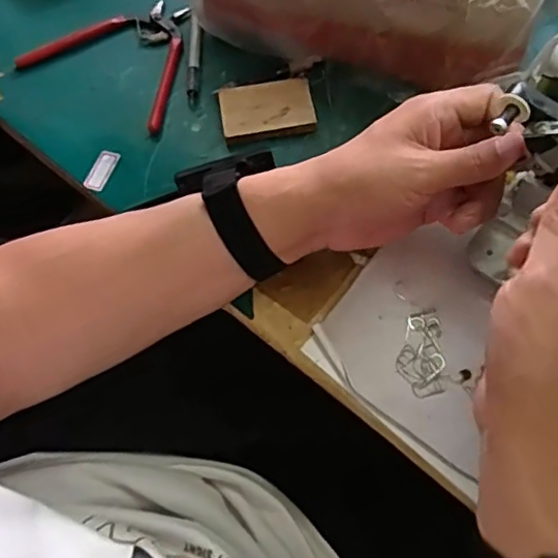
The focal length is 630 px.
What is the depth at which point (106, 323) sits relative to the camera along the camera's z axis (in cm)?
39.8

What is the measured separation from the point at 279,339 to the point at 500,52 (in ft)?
0.818

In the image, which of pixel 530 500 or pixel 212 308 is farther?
pixel 212 308

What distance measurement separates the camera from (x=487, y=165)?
0.359 m

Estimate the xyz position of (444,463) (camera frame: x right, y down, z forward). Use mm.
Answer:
(100, 107, 377)

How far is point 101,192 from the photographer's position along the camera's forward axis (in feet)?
1.584

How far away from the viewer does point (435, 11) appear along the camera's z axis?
406 millimetres

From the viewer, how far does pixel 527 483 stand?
25.8 centimetres

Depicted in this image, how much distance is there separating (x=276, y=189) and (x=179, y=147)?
0.478 ft

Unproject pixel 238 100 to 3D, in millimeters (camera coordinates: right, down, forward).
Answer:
(-31, -143, 491)

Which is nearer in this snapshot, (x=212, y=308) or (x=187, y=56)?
(x=212, y=308)

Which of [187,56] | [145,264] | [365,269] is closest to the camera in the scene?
[145,264]

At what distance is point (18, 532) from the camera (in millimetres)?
358

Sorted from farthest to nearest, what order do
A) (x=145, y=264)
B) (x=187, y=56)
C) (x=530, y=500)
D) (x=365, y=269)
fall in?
(x=187, y=56)
(x=365, y=269)
(x=145, y=264)
(x=530, y=500)

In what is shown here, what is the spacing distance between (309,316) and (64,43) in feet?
1.049

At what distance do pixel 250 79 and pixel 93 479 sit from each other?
317mm

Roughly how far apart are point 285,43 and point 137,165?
0.498 feet

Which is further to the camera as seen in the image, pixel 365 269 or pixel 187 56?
pixel 187 56

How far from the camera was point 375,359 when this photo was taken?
1.338 ft

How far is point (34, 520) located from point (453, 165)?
1.014 ft

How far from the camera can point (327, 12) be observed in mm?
448

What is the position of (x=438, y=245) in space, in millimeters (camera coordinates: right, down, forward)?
(116, -25, 440)

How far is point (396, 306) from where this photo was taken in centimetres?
42.2
